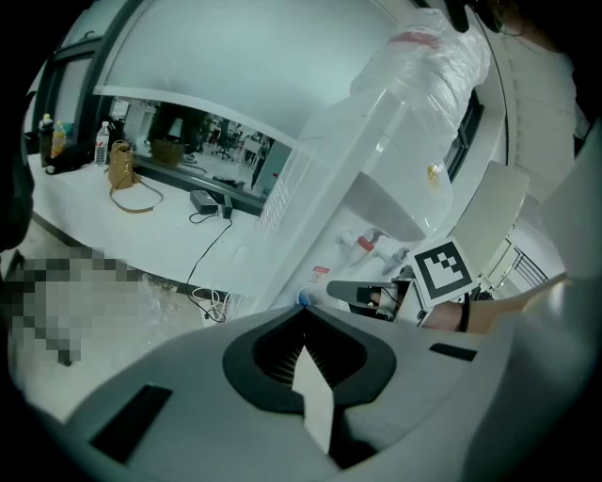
**Question:** Let me know the depth of the point located at column 376, row 180. [metres]
**Answer:** ~0.145 m

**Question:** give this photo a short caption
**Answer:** fisheye gripper view of a room with a white counter

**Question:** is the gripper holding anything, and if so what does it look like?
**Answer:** unclear, there's a thin pale pointed piece at its jaws

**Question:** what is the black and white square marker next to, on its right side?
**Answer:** a pale chair-like panel

**Question:** Could you check which is nearer to the camera, the surface at column 391, row 301 or the surface at column 423, row 275?
**Answer:** The surface at column 423, row 275

**Question:** From this vantage point, how far off is the surface at column 223, row 227? [metres]
**Answer:** ~0.512 m

